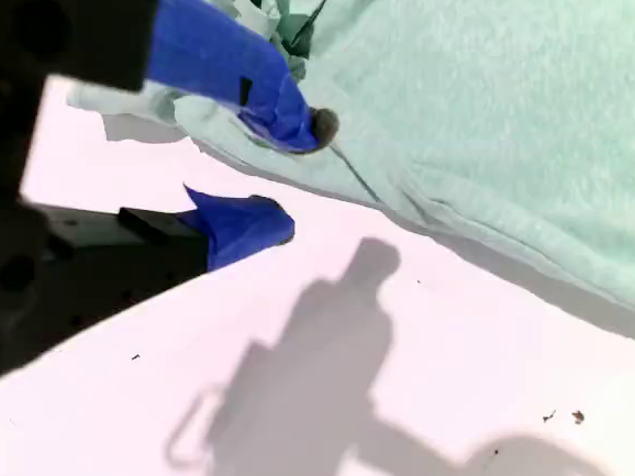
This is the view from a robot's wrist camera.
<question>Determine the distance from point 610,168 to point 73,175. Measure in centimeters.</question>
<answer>24.5 cm.</answer>
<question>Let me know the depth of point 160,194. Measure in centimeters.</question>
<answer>21.9 cm.</answer>
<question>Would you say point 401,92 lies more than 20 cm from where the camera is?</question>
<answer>No.</answer>
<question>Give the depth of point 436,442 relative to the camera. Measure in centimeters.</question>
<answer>13.8 cm.</answer>
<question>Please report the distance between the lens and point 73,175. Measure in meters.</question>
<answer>0.257 m.</answer>
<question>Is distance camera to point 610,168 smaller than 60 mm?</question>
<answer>No.</answer>
